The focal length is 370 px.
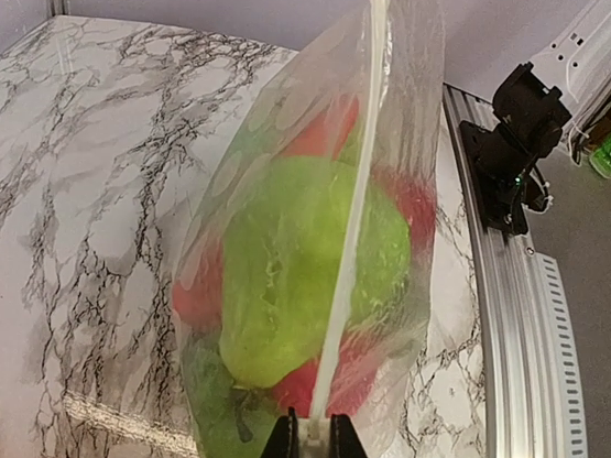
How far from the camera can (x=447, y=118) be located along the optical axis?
1.698 feet

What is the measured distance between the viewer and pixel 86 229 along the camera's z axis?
0.282 metres

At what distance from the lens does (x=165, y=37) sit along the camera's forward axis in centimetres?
49.2

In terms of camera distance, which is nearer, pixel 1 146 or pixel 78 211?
pixel 78 211

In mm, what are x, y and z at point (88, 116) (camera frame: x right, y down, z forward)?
(-246, -129, 361)

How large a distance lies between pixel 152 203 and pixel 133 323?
11.3cm

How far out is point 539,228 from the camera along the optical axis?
417 mm

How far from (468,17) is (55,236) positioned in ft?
2.041

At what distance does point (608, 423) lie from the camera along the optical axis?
26.9 centimetres

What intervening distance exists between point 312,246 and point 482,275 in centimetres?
30.3

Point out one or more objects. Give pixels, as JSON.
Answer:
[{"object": "zipper", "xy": [348, 252]}]

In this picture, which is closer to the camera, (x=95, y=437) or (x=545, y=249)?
(x=95, y=437)

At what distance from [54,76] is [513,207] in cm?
61.5

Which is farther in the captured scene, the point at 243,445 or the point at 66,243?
the point at 66,243

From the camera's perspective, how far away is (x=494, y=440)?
24.6 centimetres

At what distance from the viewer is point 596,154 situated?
0.568 metres

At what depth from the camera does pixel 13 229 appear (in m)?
0.262

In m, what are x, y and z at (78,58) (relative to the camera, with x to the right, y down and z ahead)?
(-0.322, -0.243, 0.424)
